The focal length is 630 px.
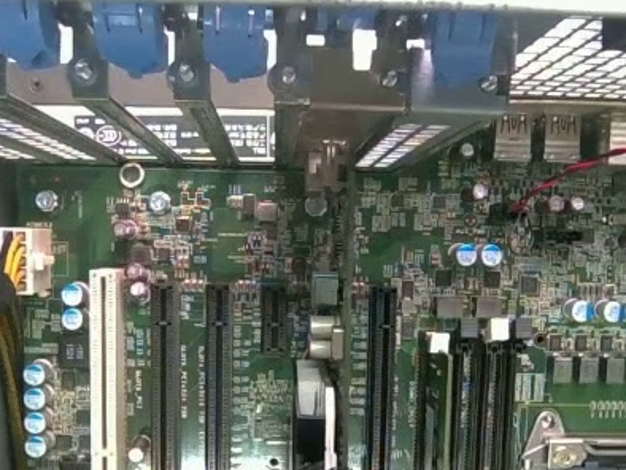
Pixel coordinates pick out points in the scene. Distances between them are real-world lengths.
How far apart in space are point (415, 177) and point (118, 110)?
130 mm

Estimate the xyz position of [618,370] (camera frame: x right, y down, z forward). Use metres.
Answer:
(0.117, 0.052, 0.238)

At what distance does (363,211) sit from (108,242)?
9.6 cm

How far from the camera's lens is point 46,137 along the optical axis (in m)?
0.176

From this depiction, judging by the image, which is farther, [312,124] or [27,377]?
[27,377]

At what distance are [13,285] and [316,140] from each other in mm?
109

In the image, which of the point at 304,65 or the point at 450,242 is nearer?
the point at 304,65

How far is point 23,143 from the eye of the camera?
0.606 ft

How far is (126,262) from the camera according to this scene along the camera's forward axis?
0.764 feet

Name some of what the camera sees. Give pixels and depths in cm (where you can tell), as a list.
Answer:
- card [315, 418]
- motherboard [267, 323]: 23.4 cm

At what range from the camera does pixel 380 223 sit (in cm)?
23.9

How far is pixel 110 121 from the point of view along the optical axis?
151 millimetres

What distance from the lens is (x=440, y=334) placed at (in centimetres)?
22.2

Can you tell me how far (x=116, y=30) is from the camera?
4.48 inches

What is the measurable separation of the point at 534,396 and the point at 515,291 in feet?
0.138

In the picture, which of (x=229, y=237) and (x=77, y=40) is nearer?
(x=77, y=40)

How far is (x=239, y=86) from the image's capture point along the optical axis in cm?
13.2

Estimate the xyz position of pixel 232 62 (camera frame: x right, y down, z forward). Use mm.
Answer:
(-15, -32, 121)
